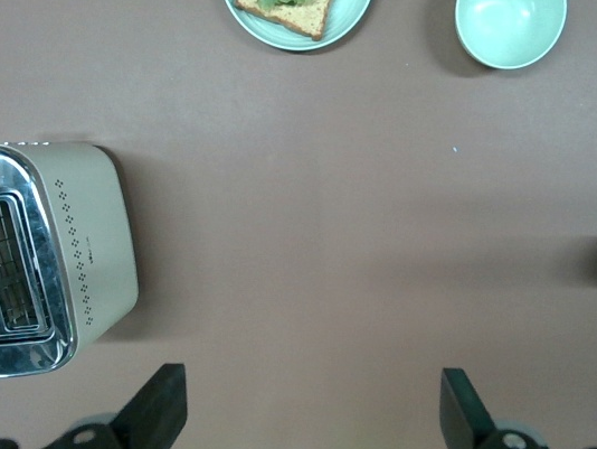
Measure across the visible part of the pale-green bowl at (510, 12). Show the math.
True span ≈ 13.3 cm
Edges: (455, 11), (566, 11)
Apparent span = 566 - 455 = 111 px
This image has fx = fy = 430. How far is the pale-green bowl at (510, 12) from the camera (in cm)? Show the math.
Depth = focal length * true span / apparent span = 430 * 13.3 / 111 = 51.5 cm
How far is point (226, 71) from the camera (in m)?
0.58
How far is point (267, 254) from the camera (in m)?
0.63
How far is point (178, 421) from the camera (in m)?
0.15
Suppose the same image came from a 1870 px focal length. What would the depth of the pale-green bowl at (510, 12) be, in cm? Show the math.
Depth = focal length * true span / apparent span = 1870 * 13.3 / 111 = 224.1 cm
